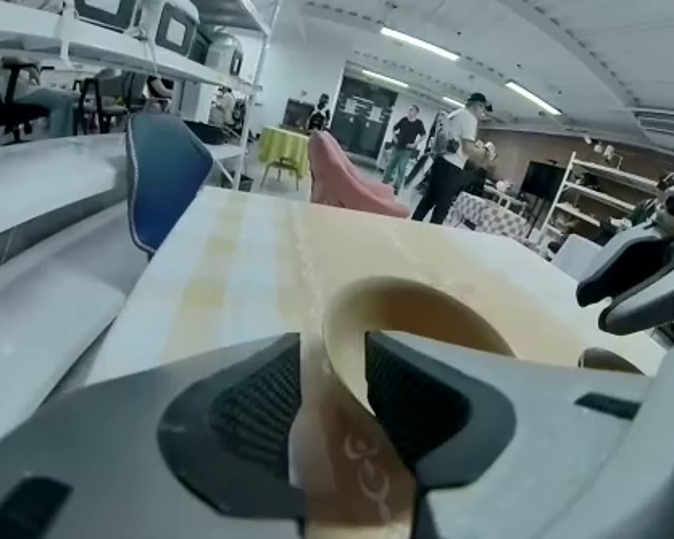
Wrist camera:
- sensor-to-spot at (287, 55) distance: 358 cm.
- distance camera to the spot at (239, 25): 98 cm.
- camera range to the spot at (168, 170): 68 cm.
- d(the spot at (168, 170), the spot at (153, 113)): 21 cm.
